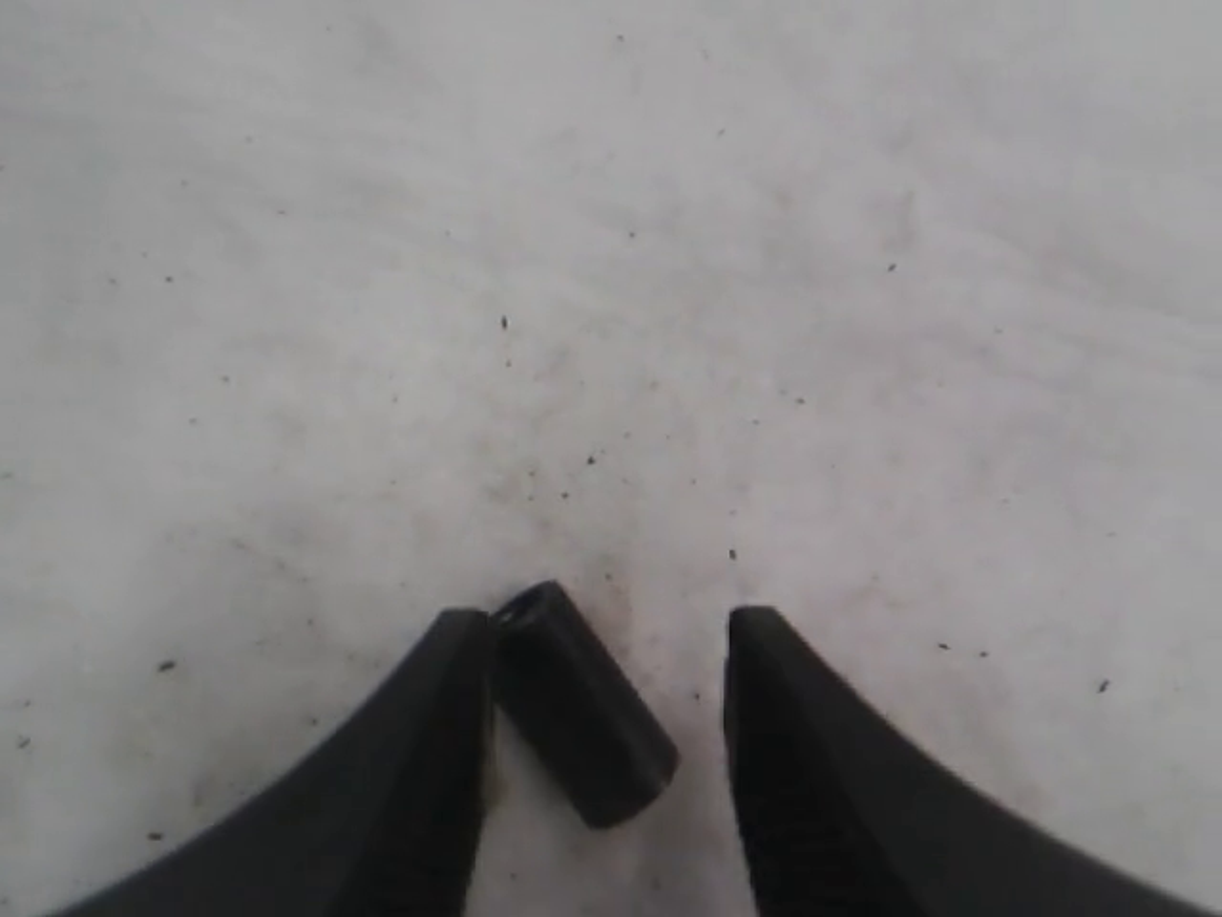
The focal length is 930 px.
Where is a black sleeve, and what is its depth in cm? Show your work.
Location: (583, 705)
Edge pixels: (502, 608), (646, 807)
Size in pixels = sqrt((646 - 502)^2 + (807 - 608)^2) = 246 px
Actual size ≈ 3.6 cm
Distance from the camera = focal length * actual size / size in pixels = 930 * 3.6 / 246 = 13.6 cm
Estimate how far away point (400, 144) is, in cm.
15.6
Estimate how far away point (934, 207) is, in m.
0.177
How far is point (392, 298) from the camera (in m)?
0.153
